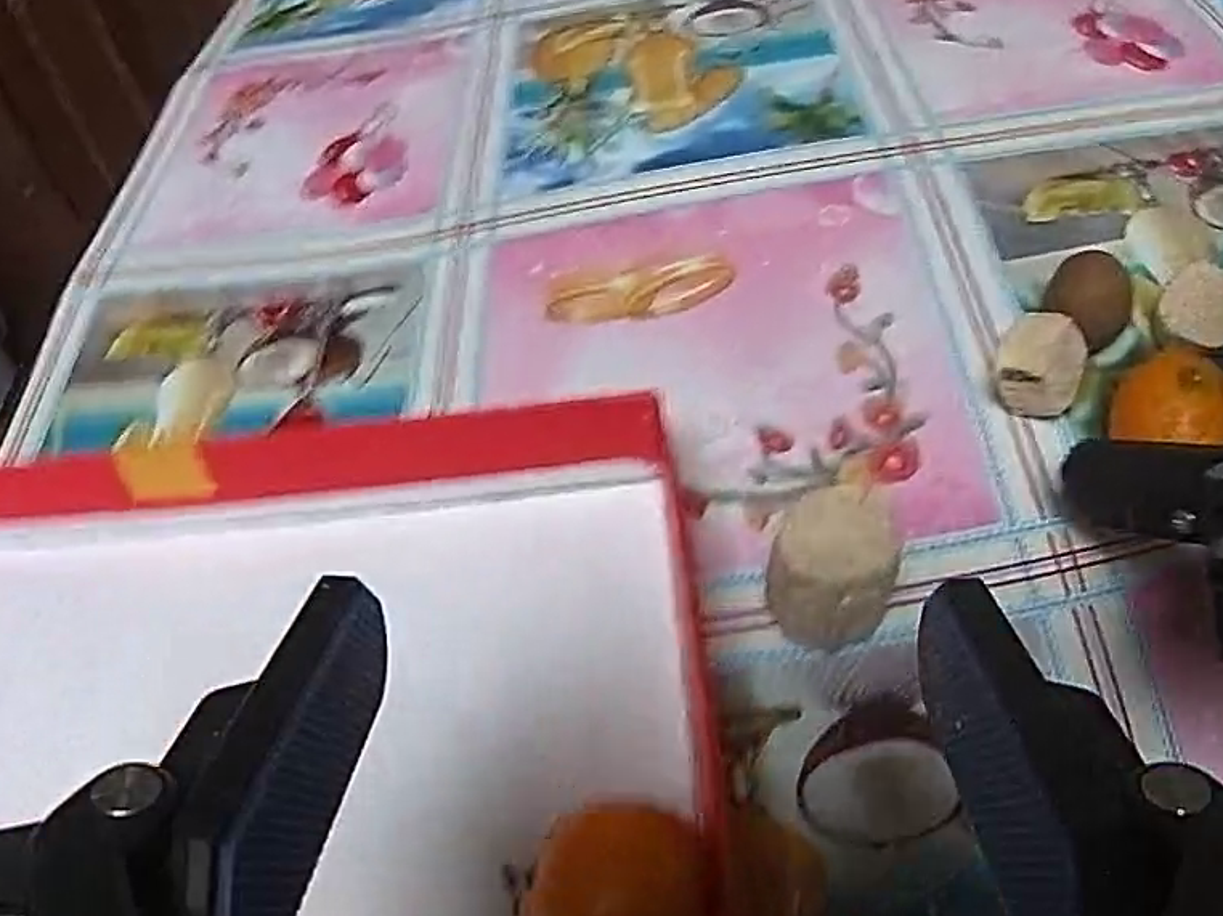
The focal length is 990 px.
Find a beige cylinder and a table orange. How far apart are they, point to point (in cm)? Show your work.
Beige cylinder: pixel (832, 562), depth ≈ 18.0 cm
Table orange: pixel (1175, 397), depth ≈ 18.9 cm
Offset in the image plane ≈ 8.2 cm
Depth offset = 18.9 - 18.0 = 0.9 cm
Straight-line distance = √(offset in the image plane² + depth offset²) = √(8.2² + 0.9²) = 8.2 cm
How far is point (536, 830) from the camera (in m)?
0.170
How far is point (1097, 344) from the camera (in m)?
0.224
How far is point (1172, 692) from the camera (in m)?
0.169
